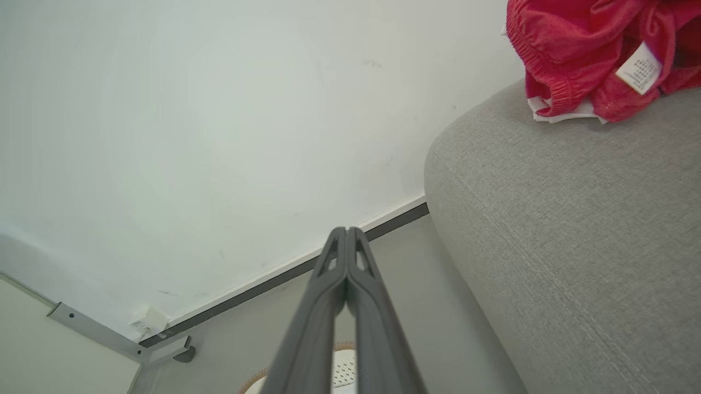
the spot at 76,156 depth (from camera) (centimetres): 59.8
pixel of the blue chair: not in this picture
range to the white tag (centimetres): 17.7
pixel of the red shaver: can't see any red shaver
